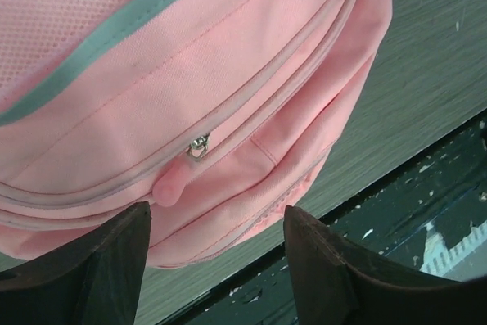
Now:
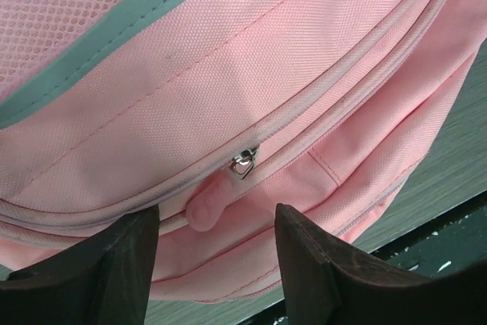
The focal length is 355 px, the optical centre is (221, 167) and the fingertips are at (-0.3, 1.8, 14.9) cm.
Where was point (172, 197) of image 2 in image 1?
[142, 179]
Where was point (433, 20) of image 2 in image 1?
[341, 29]
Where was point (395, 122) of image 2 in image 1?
[316, 112]
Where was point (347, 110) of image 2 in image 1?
[280, 102]
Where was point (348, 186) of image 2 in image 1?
[282, 165]
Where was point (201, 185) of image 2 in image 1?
[164, 168]
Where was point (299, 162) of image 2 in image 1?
[243, 147]
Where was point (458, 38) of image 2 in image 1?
[360, 43]
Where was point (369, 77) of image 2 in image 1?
[295, 75]
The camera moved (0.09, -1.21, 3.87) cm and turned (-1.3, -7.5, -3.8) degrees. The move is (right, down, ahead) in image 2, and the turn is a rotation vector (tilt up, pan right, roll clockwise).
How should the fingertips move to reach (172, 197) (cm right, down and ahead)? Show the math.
Match in image 1: (142, 179)
Lens distortion: small
With the camera's turn undone = (142, 179) rotated by (1.3, 7.5, 3.8) degrees = (189, 167)
Shift in y = 167 - 197 = -30 px
Pixels from centre = 167 - 167 = 0 px
Depth = (focal length * move down - pixels from centre * move ahead) / shift = (355 * (-1.21) - 0 * 3.87) / (-30) = (-429.55 - 0) / (-30) = -429.55 / (-30) = 14.3 cm
Right of the camera = (x - centre x) * depth / focal length = (172 - 221) * 14.3 / 355 = -2.0 cm
Down from the camera = (y - centre y) * depth / focal length = (197 - 167) * 14.3 / 355 = 1.2 cm
From the fingertips = (right, down, depth) - fingertips = (-2.0, 1.2, 14.3) - (-0.3, 1.8, 14.9) = (-1.7, -0.6, -0.6) cm
Between the fingers? yes
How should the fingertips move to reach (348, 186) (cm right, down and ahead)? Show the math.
Match in image 1: (282, 165)
Lens distortion: small
With the camera's turn undone = (282, 165) rotated by (1.3, 7.5, 3.8) degrees = (331, 162)
Shift in y = 162 - 186 = -24 px
Pixels from centre = 162 - 167 = -5 px
Depth = (focal length * move down - pixels from centre * move ahead) / shift = (355 * (-1.21) - (-5) * 3.87) / (-24) = (-429.55 - (-19.35)) / (-24) = -410.2 / (-24) = 17.1 cm
Right of the camera = (x - centre x) * depth / focal length = (348 - 221) * 17.1 / 355 = 6.1 cm
Down from the camera = (y - centre y) * depth / focal length = (186 - 167) * 17.1 / 355 = 0.9 cm
From the fingertips = (right, down, depth) - fingertips = (6.1, 0.9, 17.1) - (-0.3, 1.8, 14.9) = (6.4, -0.9, 2.2) cm
Between the fingers? no
